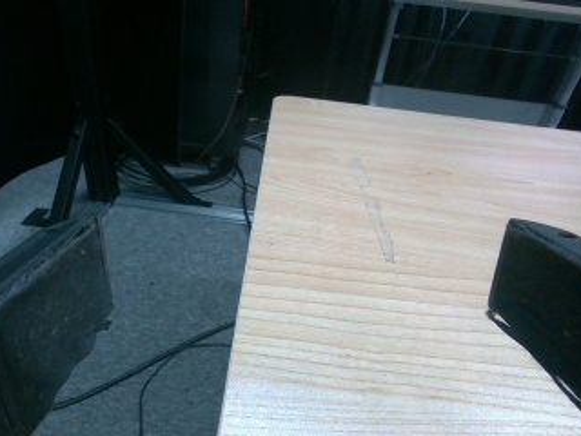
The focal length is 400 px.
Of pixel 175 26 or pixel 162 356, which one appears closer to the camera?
pixel 162 356

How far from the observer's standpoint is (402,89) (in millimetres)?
1491

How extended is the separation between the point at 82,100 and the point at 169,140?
489mm

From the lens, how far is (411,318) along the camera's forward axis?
0.196 meters

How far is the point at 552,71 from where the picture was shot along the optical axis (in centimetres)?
162.3

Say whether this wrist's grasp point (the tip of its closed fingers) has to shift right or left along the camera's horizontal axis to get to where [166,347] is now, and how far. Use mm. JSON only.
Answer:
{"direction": "left", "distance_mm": 303}

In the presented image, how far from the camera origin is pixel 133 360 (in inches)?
34.95

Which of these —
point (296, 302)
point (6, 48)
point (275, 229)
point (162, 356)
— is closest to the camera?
point (296, 302)

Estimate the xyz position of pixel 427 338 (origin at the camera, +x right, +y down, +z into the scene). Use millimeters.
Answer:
(63, 56, 186)

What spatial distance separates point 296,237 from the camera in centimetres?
24.2

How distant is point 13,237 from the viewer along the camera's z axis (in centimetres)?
113.9

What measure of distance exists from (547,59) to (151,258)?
1.662 meters

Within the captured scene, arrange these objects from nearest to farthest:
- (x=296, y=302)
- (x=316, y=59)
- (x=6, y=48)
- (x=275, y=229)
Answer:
(x=296, y=302) → (x=275, y=229) → (x=6, y=48) → (x=316, y=59)

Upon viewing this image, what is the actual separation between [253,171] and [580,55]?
1.243 m

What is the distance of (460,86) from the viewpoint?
1657 millimetres

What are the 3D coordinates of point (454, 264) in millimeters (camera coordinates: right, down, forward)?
(96, 27, 239)

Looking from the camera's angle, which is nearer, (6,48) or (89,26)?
(89,26)

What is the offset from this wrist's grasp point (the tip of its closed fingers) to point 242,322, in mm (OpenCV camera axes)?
(-24, 40, 66)

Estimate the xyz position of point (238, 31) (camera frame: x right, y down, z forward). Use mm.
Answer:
(-184, -655, 1374)

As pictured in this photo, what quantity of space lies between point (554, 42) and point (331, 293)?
1.829 metres

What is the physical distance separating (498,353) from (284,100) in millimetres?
384

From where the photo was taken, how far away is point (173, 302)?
105.6 cm

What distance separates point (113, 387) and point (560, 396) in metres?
0.880

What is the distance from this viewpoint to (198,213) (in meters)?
1.439

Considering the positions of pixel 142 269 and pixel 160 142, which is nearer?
pixel 142 269

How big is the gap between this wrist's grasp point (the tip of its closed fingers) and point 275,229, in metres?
0.132

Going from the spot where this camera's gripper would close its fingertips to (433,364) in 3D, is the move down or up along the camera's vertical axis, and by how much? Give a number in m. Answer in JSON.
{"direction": "down", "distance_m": 0.056}
